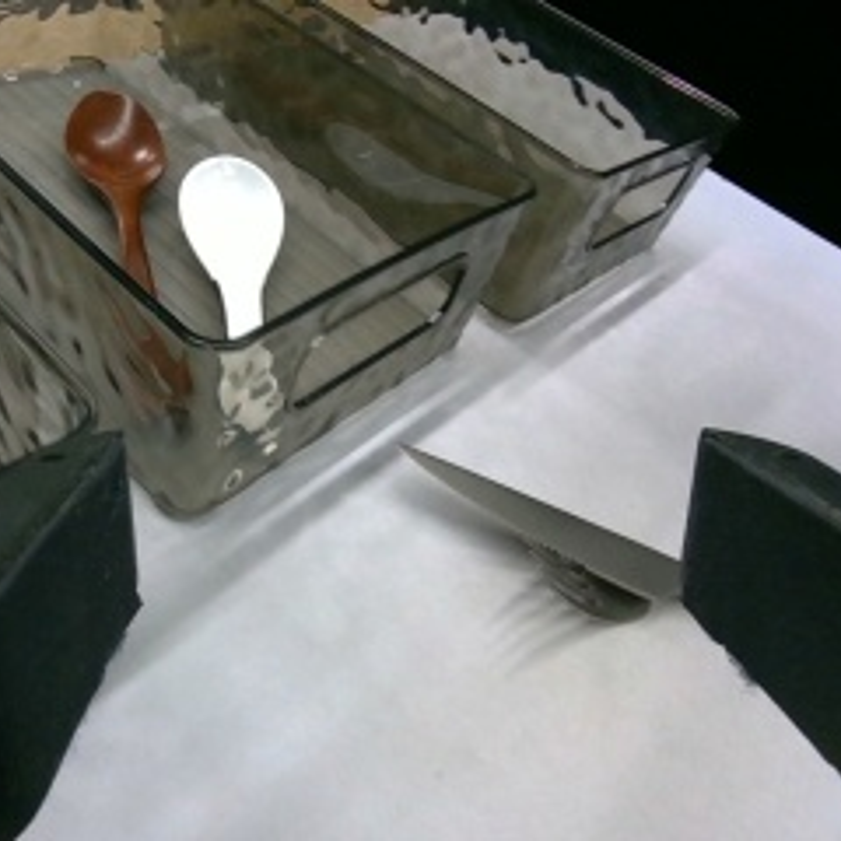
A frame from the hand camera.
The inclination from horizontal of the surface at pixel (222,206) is 16 degrees.
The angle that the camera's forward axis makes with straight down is 46 degrees.
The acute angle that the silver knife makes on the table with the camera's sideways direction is 13 degrees.
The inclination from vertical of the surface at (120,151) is 79 degrees.
